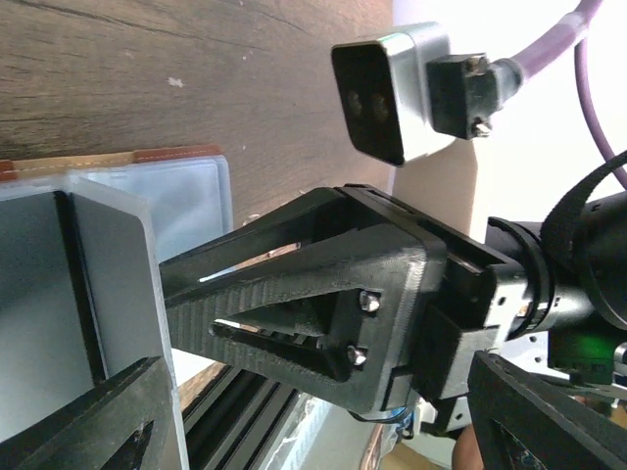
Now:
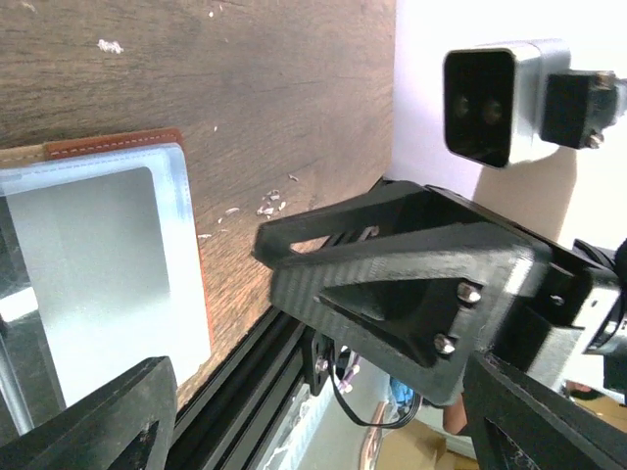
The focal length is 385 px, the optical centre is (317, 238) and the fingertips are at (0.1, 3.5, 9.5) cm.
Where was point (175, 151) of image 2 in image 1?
[220, 160]
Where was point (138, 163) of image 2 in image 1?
[192, 169]
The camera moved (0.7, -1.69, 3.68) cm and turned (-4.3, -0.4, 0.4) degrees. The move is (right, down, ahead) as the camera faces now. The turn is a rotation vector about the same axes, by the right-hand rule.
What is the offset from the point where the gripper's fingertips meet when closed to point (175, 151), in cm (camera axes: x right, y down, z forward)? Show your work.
In image 1: (220, 160)
Lens distortion: small
Corrected for the turn = (220, 160) rotated by (4.3, 0.4, -0.4) degrees = (220, 130)
Shift in x = 220 - 175 = 45 px
Pixels from centre = 220 - 317 = -97 px
Depth = (focal length * move right - pixels from centre * move ahead) / shift = (385 * 0.7 - (-97) * 3.68) / 45 = (269.5 - (-356.96)) / 45 = 626.46 / 45 = 13.9 cm
Right of the camera = (x - centre x) * depth / focal length = (175 - 317) * 13.9 / 385 = -5.1 cm
Down from the camera = (y - centre y) * depth / focal length = (151 - 238) * 13.9 / 385 = -3.1 cm
Offset = (right, down, depth) - fingertips = (-5.1, -3.1, 13.9) - (0.1, 3.5, 9.5) = (-5.2, -6.6, 4.4) cm
Is that point where the fingertips would close? no
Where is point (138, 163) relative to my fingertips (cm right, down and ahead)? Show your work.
In image 1: (192, 169)
Lens distortion: small
Corrected for the turn = (192, 169) rotated by (4.3, 0.4, -0.4) degrees = (192, 140)
Shift in x = 192 - 138 = 54 px
Pixels from centre = 192 - 317 = -125 px
Depth = (focal length * move right - pixels from centre * move ahead) / shift = (385 * 0.7 - (-125) * 3.68) / 54 = (269.5 - (-460)) / 54 = 729.5 / 54 = 13.5 cm
Right of the camera = (x - centre x) * depth / focal length = (138 - 317) * 13.5 / 385 = -6.3 cm
Down from the camera = (y - centre y) * depth / focal length = (163 - 238) * 13.5 / 385 = -2.6 cm
Offset = (right, down, depth) - fingertips = (-6.3, -2.6, 13.5) - (0.1, 3.5, 9.5) = (-6.4, -6.1, 4.0) cm
Is that point where the fingertips would close? no
